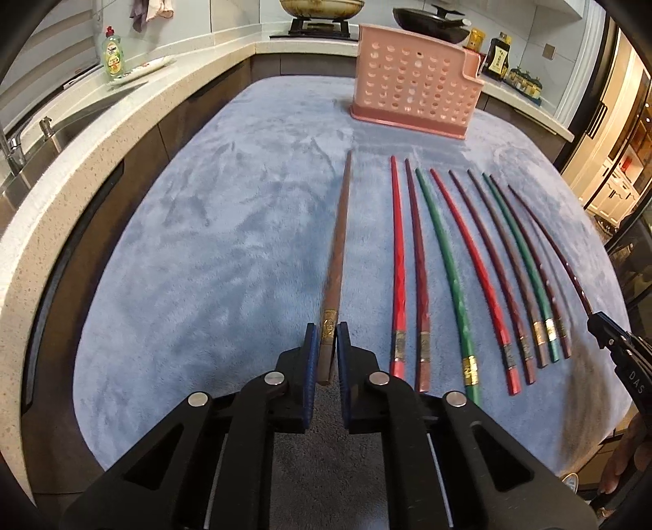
[request] How far back from the lens is the spot at [515, 258]? Tell me briefly.
[reply] Somewhere near 0.189 meters.
[request] How far back from the lens is the spot at [199, 200]? Tell me briefly.
[reply] Somewhere near 0.207 meters.
[request] How far back from the lens is the spot at [198, 361]? Tell me briefly.
[reply] Somewhere near 0.133 meters.
[request] How far back from the lens is the spot at [519, 179]? Tell me briefly.
[reply] Somewhere near 0.276 meters.
[request] How far back from the lens is the spot at [320, 279]? Tell me briefly.
[reply] Somewhere near 0.170 meters.
[request] How far back from the lens is the spot at [175, 75]? Tell me briefly.
[reply] Somewhere near 0.287 meters.
[request] What depth would a depth sensor at the camera report for the spot at [503, 406]? Tell me briefly.
[reply] Roughly 0.121 meters.
[request] What is the Euclidean distance between the spot at [519, 179] and the spot at [175, 75]? Tell me briefly.
[reply] About 0.594 meters.
